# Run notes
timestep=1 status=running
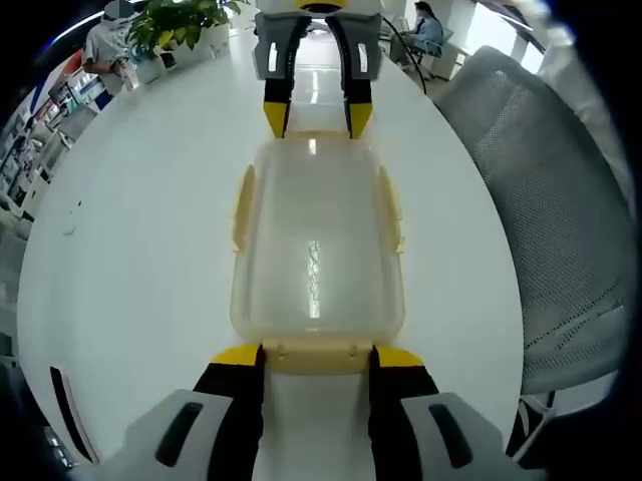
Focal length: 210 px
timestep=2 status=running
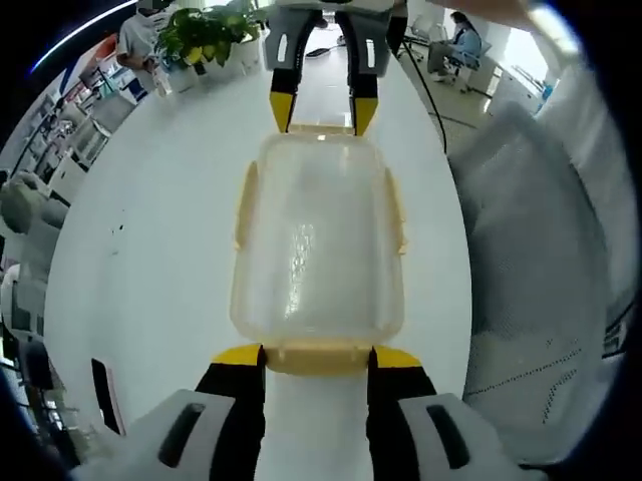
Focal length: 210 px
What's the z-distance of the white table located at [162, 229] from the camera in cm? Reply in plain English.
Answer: Approximately 27.0 cm.
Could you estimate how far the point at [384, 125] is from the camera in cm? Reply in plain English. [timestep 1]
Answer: Estimated at 21.1 cm.
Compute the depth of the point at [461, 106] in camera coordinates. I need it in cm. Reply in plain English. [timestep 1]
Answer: Estimated at 22.0 cm.
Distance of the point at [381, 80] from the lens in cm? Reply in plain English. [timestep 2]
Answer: Close to 40.6 cm.
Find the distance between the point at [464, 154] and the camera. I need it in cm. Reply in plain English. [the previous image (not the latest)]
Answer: That's 20.3 cm.
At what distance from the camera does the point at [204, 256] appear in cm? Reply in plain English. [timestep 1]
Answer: The camera is 14.5 cm from the point at [204, 256].
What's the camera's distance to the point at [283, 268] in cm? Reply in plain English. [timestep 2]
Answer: It's roughly 17.6 cm from the lens.
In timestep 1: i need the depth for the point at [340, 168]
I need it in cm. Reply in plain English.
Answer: Close to 17.8 cm.
